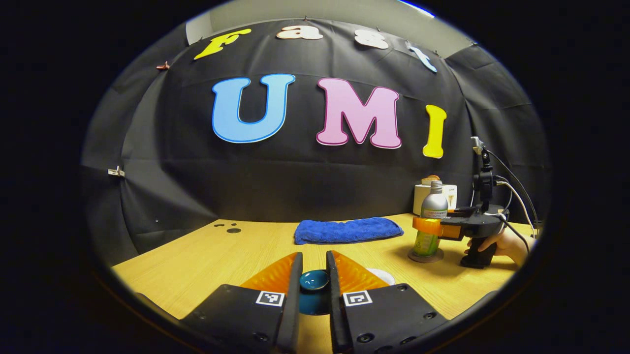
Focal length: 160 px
the dark teal teacup lid located at [315, 281] distance from viewpoint: 9.5 centimeters
the wooden table located at [206, 260] → the coaster located at [425, 256] length: 51.0 centimeters
estimated depth of the blue towel located at [344, 230]: 49.9 centimeters
camera depth of the coaster located at [425, 256]: 26.2 centimeters
Euclidean distance the dark teal teacup lid located at [315, 281] to the blue towel located at [344, 230]: 42.6 centimeters
pixel [307, 60] depth beyond pixel [429, 200]: 21.4 centimeters
